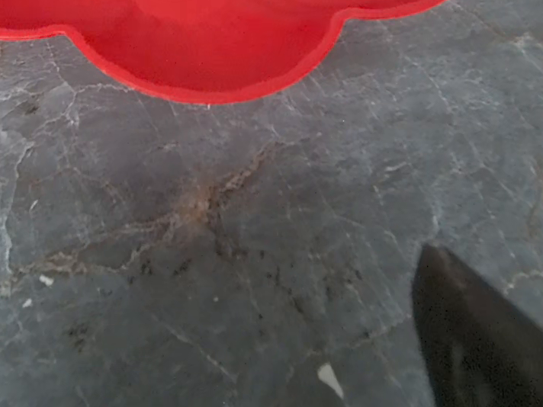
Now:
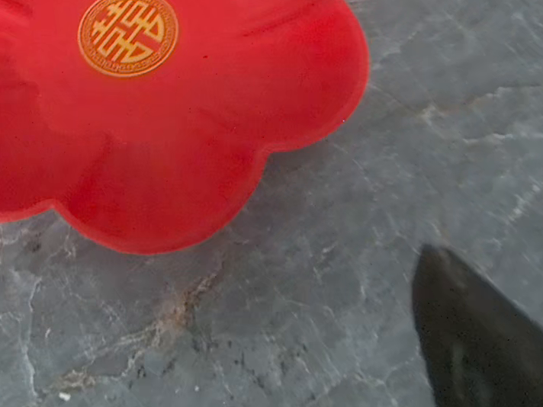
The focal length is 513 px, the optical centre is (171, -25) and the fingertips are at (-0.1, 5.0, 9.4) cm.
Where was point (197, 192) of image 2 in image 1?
[244, 62]
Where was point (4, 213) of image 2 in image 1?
[4, 29]
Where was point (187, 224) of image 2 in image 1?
[233, 86]
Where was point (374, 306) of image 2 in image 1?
[449, 240]
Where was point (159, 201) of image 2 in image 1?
[196, 64]
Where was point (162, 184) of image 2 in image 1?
[199, 50]
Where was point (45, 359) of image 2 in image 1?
[27, 233]
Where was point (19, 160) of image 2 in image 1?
[25, 2]
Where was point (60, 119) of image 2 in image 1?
out of view
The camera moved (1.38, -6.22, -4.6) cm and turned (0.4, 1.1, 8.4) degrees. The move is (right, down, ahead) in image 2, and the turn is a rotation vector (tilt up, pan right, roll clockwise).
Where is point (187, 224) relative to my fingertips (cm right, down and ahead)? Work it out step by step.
Match in image 1: (233, 86)
Lens distortion: small
Without the rotation = (233, 86) rotated by (-0.4, -1.1, -8.4) degrees = (239, 80)
Disparity in y = 80 − 224 = -144 px
Pixels from centre = 80 − (-25) = 105 px
Depth = (focal length × move down − pixels from centre × move ahead) / disparity = (513 × (-6.22) − 105 × (-4.6)) / (-144) = (-3190.86 − (-483)) / (-144) = -2707.86 / (-144) = 18.8 cm
Right of the camera ≈ 0.6 cm
Down from the camera ≈ 8.6 cm
Offset = (right, down, depth) − fingertips = (0.6, 8.6, 18.8) − (-0.1, 5.0, 9.4) = (0.7, 3.6, 9.4) cm
Between the fingers? no
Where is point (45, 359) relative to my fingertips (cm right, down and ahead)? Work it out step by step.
Match in image 1: (27, 233)
Lens distortion: small, but non-square pixels can throw off triangulation
Depth by eye ≈ 20.9 cm
Right of the camera ≈ -5.1 cm
Down from the camera ≈ 14.7 cm
Offset = (right, down, depth) − fingertips = (-5.1, 14.7, 20.9) − (-0.1, 5.0, 9.4) = (-5.0, 9.7, 11.5) cm
Between the fingers? no
